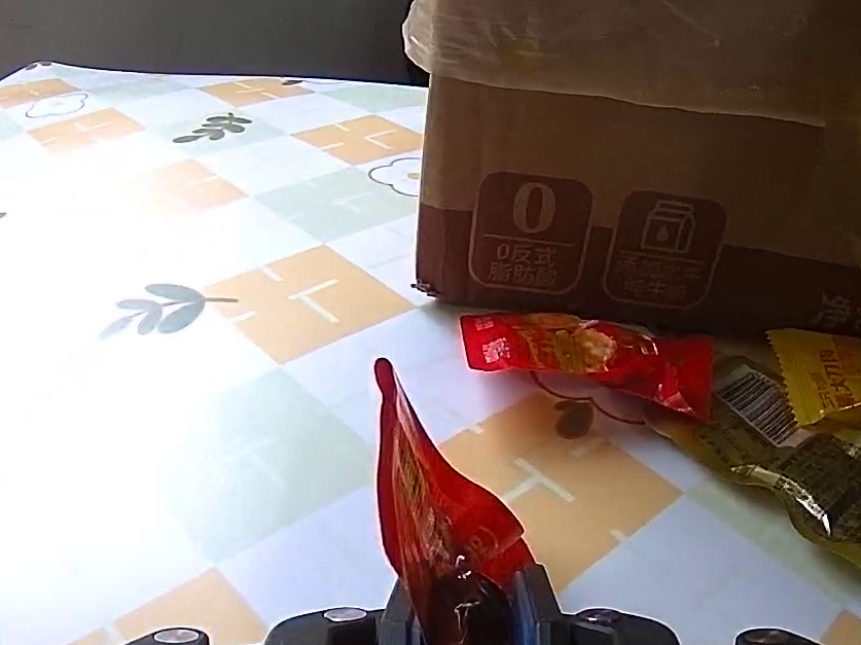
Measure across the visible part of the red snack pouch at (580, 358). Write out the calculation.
Real size ≈ 8.0 cm
Opposite edges: (463, 339), (710, 379)
Apparent size = √((710 - 463)² + (379 - 339)²) = 250 px
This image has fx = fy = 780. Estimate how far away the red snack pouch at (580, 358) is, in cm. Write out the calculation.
Depth = focal length · real size / apparent size = 780 · 8.0 / 250 = 25.0 cm
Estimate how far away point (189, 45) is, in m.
1.108
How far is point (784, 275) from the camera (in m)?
0.251
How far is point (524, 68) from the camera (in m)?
0.208
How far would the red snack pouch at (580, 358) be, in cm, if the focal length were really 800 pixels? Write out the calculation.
Depth = focal length · real size / apparent size = 800 · 8.0 / 250 = 25.6 cm
